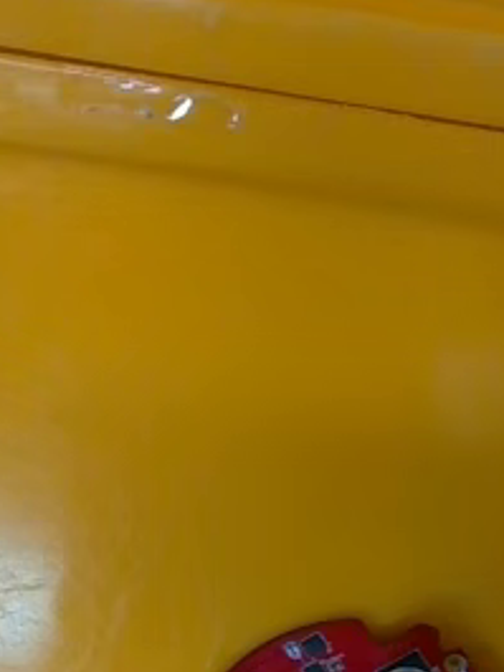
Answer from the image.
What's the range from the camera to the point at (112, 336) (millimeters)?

248 millimeters

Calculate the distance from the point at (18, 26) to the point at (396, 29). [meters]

0.062 meters

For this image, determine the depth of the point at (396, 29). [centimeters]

16.4 centimeters

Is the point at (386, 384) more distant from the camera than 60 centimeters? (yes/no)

no

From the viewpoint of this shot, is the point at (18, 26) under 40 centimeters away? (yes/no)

yes

